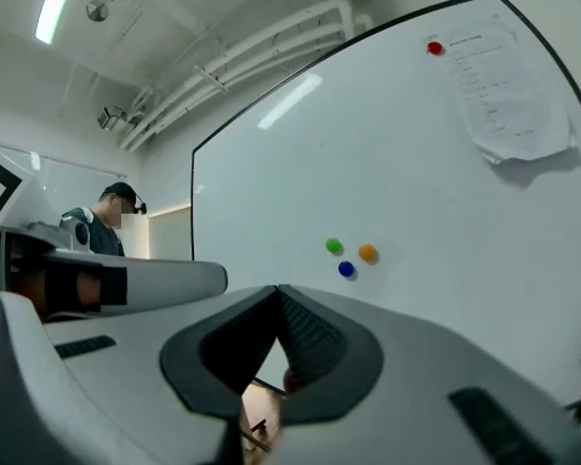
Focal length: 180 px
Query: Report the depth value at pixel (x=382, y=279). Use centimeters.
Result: 31.2
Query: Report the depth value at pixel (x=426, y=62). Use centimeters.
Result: 21.4
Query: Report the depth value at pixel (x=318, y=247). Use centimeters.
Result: 38.4
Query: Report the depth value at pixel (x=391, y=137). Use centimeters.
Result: 28.3
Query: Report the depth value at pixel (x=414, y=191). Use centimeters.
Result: 27.3
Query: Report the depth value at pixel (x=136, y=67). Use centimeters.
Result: 136.5
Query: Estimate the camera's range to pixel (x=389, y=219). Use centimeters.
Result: 30.0
